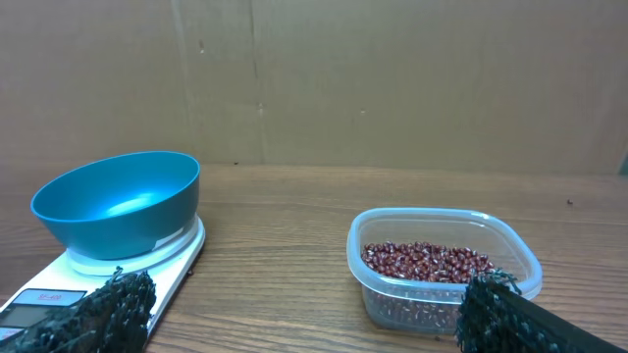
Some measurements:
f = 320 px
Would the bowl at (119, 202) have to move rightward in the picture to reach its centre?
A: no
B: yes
B
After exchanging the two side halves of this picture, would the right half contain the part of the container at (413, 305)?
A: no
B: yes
A
